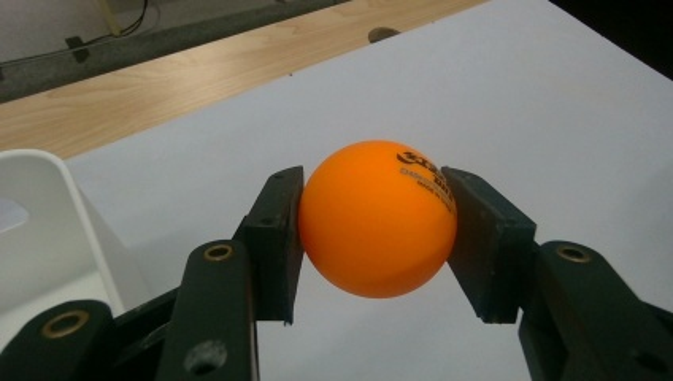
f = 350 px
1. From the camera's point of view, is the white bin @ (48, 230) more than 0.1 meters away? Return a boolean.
true
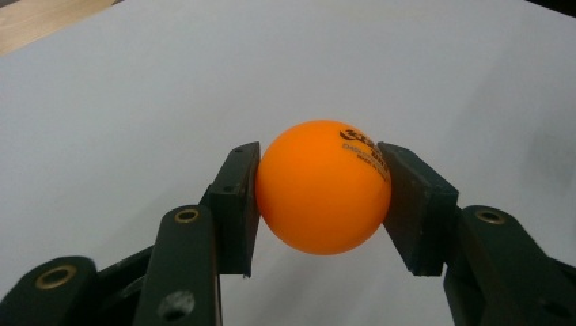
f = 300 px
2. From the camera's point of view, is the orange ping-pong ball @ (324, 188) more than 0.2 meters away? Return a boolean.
false
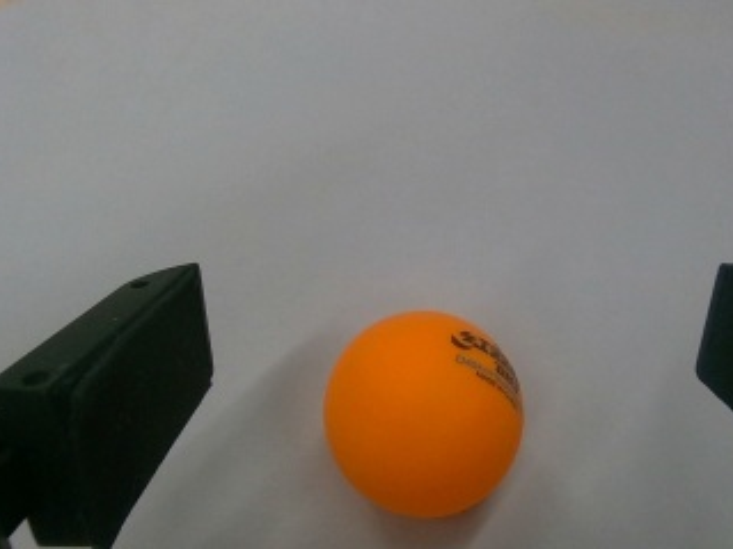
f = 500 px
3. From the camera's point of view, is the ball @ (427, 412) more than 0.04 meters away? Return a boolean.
true
